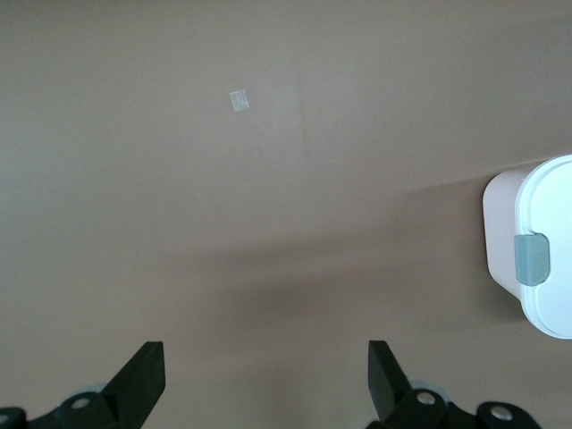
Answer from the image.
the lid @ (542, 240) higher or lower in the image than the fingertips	Higher.
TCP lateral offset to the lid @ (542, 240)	32.2 centimeters to the right.
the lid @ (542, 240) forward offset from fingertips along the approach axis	26.0 centimeters.
